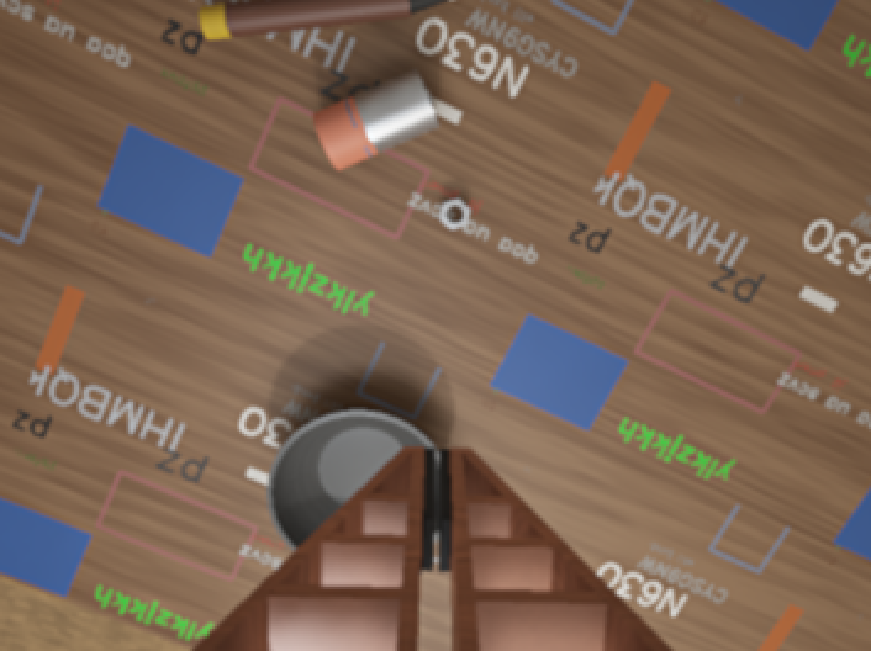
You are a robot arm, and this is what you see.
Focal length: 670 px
[request] What translation, sideways and vertical only, points the jaws at the marker, in inches? A rough figure will do. Positive means right and down.
[reply] -2, -5
[request] Determine how far the end effector tips are from the battery. I need it in inches. A rough figure will do.
[reply] 10
[request] Compute the distance between the fingertips and the nut. I need it in inches. A rough figure will do.
[reply] 11
[request] tool tip to pixel [415, 163], in tool frame
I need it in inches. A rough figure will do. Count right and down and forward as positive.
[reply] 0, -1, 11
[request] the bowl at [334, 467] less than 23 in from the end effector fingertips
[reply] yes
[request] Should the TCP slide left or right to align with pixel [869, 410]?
[reply] right
